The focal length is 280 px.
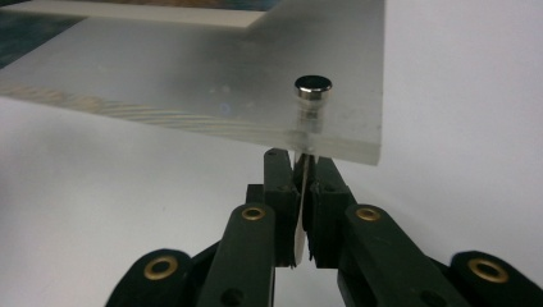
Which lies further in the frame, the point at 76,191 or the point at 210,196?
the point at 76,191

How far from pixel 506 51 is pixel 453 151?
0.087m

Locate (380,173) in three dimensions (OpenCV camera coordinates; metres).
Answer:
(0.058, 0.011, 0.146)

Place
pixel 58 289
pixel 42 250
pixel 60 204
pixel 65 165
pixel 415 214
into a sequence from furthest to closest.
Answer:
pixel 65 165 → pixel 60 204 → pixel 42 250 → pixel 58 289 → pixel 415 214

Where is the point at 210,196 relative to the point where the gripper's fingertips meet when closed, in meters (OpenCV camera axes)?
(-0.045, 0.019, 0.054)

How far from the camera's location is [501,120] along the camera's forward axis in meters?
0.146

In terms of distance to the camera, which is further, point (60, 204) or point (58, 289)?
point (60, 204)

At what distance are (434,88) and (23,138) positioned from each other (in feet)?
1.146

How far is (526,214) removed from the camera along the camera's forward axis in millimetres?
118

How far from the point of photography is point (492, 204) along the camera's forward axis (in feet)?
0.405

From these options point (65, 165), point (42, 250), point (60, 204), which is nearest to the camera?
point (42, 250)

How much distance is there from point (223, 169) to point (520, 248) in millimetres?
148

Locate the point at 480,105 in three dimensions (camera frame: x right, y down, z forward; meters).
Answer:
(0.118, -0.027, 0.155)

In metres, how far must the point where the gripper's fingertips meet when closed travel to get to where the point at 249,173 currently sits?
0.061

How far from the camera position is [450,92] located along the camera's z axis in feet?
0.545

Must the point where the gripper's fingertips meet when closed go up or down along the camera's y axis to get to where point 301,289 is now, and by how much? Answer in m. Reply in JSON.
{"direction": "down", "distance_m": 0.054}

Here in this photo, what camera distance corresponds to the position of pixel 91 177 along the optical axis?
205 mm

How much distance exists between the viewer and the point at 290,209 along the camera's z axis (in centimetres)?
7.5

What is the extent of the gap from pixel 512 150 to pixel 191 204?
0.172 metres

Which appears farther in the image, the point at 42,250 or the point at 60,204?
the point at 60,204

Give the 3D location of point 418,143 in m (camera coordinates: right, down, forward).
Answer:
(0.080, -0.005, 0.151)

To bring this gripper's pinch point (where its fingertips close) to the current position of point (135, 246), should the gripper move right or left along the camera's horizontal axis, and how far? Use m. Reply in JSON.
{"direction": "left", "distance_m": 0.087}

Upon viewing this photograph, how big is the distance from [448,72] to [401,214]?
0.346 feet

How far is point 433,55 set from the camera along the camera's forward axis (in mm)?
188

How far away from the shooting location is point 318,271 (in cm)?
12.6

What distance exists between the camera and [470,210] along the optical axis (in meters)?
0.124

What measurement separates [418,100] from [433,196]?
65 millimetres
